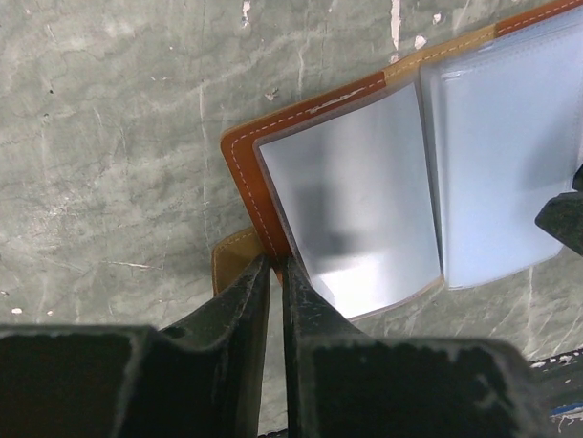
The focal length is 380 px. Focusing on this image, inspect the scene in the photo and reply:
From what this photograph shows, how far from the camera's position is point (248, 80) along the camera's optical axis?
12.0 centimetres

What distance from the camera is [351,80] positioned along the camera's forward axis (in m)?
0.13

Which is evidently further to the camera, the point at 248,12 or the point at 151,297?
the point at 151,297

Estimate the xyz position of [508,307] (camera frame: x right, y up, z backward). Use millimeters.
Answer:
(120, -49, -204)

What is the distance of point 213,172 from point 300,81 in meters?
0.04

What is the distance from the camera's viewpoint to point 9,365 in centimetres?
3.0

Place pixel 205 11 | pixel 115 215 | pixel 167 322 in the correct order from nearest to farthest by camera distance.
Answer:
pixel 205 11
pixel 115 215
pixel 167 322

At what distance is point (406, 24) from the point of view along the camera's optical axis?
122 mm

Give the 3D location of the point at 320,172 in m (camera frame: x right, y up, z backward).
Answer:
(0.010, 0.016, -0.132)

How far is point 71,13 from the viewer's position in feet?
0.33

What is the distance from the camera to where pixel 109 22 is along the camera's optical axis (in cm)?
10.4

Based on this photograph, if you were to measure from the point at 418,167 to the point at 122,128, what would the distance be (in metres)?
0.10

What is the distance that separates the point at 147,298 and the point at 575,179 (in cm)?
17.9

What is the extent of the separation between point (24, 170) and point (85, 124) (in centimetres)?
2.5

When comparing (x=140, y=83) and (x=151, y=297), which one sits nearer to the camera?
(x=140, y=83)

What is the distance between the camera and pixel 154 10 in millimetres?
105

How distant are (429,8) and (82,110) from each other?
4.52 inches

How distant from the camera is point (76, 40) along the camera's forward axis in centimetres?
10.4

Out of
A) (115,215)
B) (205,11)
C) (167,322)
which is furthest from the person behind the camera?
(167,322)

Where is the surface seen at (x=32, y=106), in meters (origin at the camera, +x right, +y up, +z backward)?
(-0.076, 0.033, -0.109)

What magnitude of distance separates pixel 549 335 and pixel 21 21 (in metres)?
0.29

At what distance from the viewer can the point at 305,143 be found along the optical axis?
126 mm

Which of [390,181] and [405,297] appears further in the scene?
[405,297]
